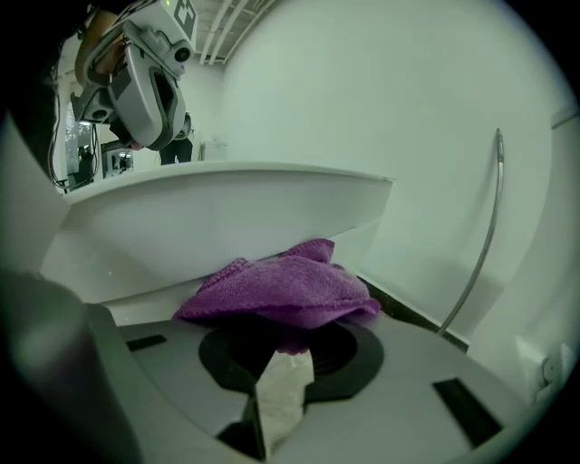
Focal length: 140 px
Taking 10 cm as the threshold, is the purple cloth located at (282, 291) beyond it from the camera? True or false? False.
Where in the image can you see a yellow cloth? Not in this picture.
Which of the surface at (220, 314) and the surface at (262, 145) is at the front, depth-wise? The surface at (220, 314).
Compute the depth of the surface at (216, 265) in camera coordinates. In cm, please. 9.2 cm.
